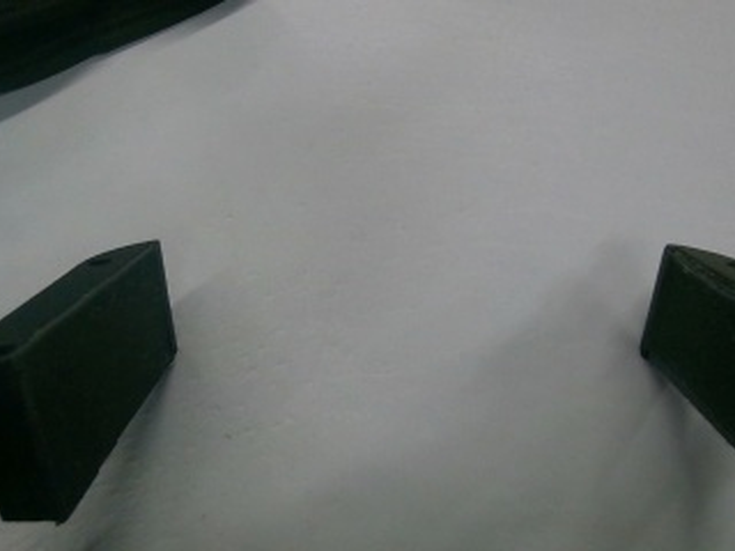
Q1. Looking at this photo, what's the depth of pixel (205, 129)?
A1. 12.0 centimetres

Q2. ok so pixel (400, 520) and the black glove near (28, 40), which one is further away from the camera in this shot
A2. the black glove near (28, 40)

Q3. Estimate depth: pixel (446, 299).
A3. 10.2 centimetres

